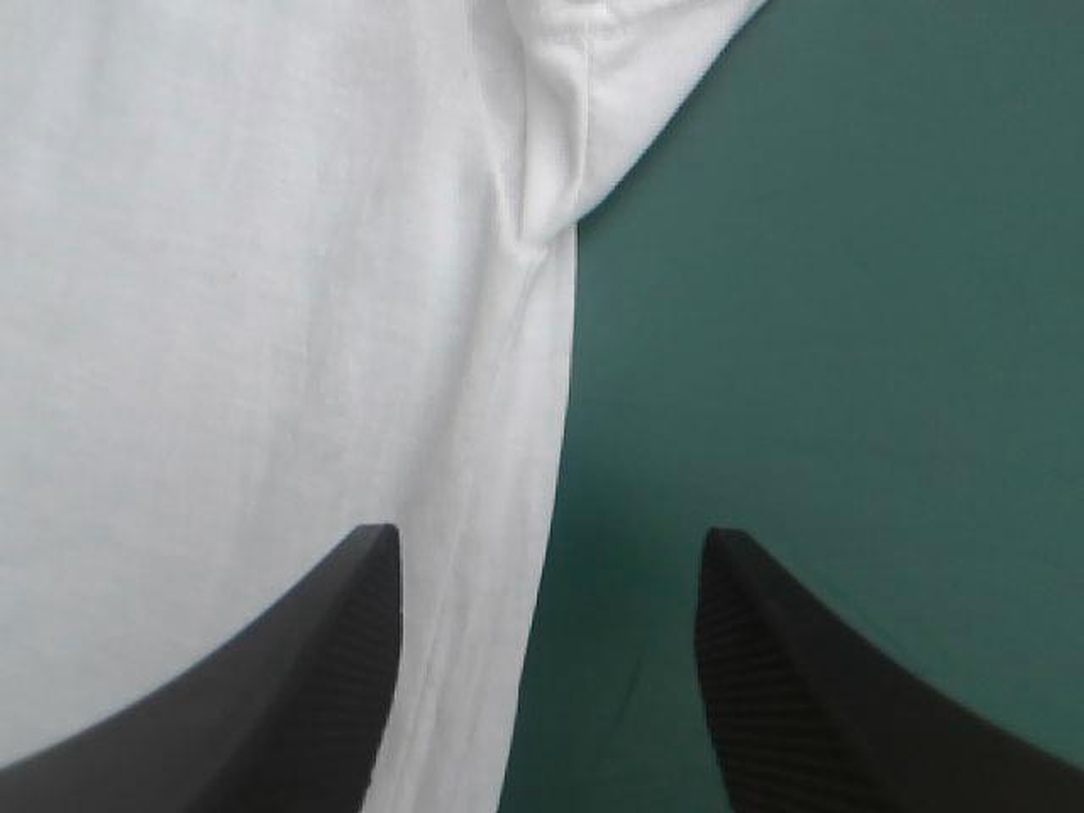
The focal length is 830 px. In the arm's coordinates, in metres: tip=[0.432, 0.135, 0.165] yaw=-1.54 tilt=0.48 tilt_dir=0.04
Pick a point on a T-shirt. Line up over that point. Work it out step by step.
T-shirt: pixel (288, 215)
Going straight down, the gripper lands at: (545, 542)
Error right in the image: about -0.064 m
Error up in the image: about 0.076 m
Image right, in the arm's axes = (cos(yaw), sin(yaw)) = (cos(-1.54), sin(-1.54)) = (0.031, -1.000)
Image up, in the arm's axes = (-sin(yaw), cos(yaw)) = (1.000, 0.031)
Move = error right * image right + error up * image up = -0.064 * (0.031, -1.000) + 0.076 * (1.000, 0.031) = (0.074, 0.066) m
Goal = tip + move = (0.432, 0.135) + (0.074, 0.066) = (0.506, 0.201) m
Length of the move = sqrt(0.074^2 + 0.066^2) = 0.099 m
Lined up to begin with (within 0.02 m)? 0.099 >= 0.02, so no
